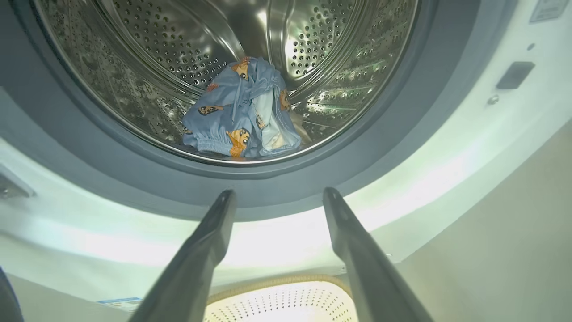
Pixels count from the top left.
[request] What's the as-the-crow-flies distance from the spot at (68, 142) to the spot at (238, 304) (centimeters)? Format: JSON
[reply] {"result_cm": 31.6}
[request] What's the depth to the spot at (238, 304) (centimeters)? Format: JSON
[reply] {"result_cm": 33.0}
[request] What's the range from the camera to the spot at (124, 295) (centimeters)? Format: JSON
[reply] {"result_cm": 30.1}
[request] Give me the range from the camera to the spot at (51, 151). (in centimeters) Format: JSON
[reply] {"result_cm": 12.1}
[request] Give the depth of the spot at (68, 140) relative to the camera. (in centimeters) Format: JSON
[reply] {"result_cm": 12.9}
